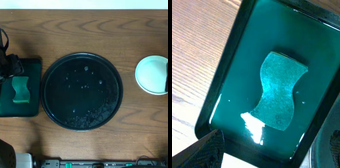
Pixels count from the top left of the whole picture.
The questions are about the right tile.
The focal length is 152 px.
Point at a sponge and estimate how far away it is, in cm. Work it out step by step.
Pixel: (278, 91)
Opposite edges: (266, 124), (288, 57)
Apparent size = √((288 - 266)² + (124 - 57)²) = 71 px
Actual size ≈ 11.5 cm
Depth = focal length × actual size / apparent size = 152 × 11.5 / 71 = 24.6 cm
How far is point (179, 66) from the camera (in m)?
0.278
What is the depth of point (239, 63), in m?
0.269
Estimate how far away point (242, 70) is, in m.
0.271
